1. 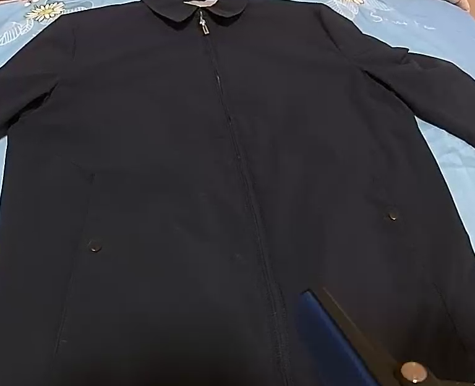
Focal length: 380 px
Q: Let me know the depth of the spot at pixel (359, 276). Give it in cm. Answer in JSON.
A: {"estimate_cm": 32.5}
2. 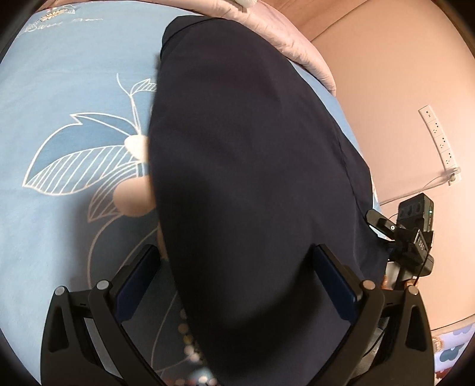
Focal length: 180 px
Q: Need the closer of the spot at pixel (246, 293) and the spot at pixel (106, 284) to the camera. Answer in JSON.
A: {"estimate": "spot at pixel (106, 284)"}
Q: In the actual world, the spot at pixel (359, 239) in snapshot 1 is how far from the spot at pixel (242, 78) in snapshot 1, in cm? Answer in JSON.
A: {"estimate_cm": 23.4}
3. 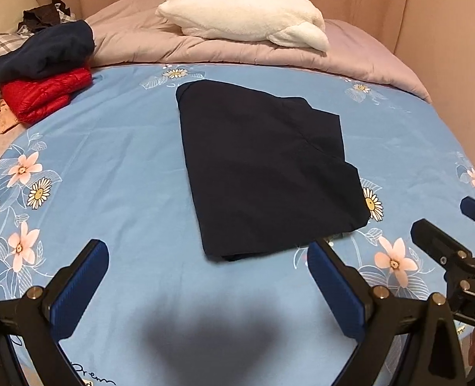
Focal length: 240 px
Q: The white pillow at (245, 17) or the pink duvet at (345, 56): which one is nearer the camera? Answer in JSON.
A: {"estimate": "white pillow"}
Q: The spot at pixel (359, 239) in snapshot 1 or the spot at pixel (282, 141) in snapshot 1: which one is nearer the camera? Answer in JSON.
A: {"estimate": "spot at pixel (359, 239) in snapshot 1"}
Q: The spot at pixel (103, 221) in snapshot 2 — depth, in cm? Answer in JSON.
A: {"estimate_cm": 8.7}
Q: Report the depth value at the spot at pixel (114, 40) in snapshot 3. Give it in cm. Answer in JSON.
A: {"estimate_cm": 50.1}
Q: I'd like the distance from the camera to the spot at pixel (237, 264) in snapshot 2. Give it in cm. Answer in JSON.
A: {"estimate_cm": 9.1}
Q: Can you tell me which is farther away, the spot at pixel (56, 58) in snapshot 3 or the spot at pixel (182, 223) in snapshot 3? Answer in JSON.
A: {"estimate": "spot at pixel (56, 58) in snapshot 3"}
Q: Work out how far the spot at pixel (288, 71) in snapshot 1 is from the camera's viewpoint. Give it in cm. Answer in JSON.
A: {"estimate_cm": 46.4}
